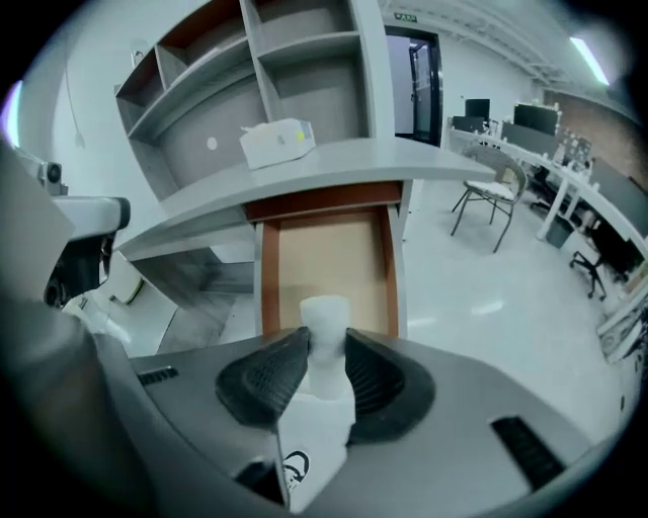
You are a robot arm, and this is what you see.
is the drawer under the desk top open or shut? The drawer is open.
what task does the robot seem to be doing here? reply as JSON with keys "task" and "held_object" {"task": "placing an object in a drawer or taking it out", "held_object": "white cylindrical object"}
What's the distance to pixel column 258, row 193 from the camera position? 4.9 inches
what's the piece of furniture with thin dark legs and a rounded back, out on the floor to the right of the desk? It's a chair.
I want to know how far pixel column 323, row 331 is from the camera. 4.3 inches
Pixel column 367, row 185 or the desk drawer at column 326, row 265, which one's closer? Pixel column 367, row 185
